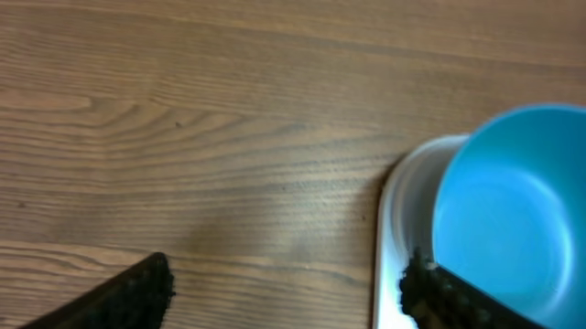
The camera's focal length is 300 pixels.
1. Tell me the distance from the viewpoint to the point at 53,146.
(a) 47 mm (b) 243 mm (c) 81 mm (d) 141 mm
b
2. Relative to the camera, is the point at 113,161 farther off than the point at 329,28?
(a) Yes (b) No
b
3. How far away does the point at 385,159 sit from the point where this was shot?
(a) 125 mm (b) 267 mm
b
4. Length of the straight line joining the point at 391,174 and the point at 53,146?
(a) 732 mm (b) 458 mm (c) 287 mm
c
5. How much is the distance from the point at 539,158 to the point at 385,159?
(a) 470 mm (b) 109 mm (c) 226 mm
b
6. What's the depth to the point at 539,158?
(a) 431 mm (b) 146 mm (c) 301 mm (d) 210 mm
d
